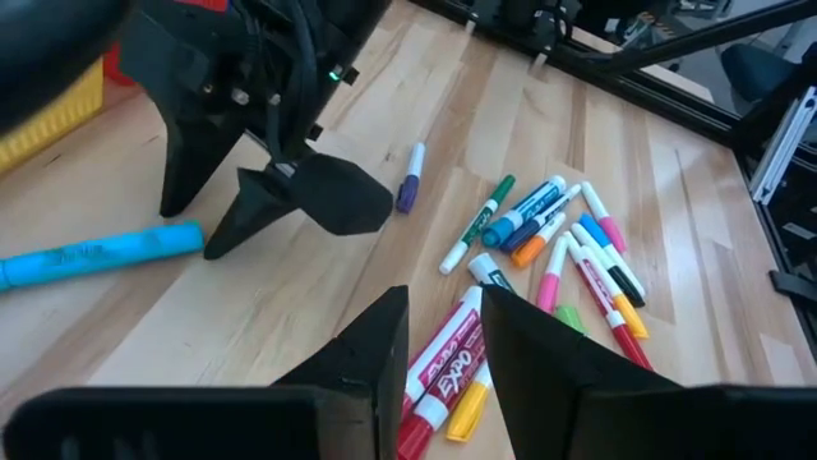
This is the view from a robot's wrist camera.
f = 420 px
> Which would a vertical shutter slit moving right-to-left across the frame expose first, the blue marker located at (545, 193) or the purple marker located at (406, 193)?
the blue marker
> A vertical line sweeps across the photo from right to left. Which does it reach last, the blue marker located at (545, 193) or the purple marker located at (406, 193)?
the purple marker
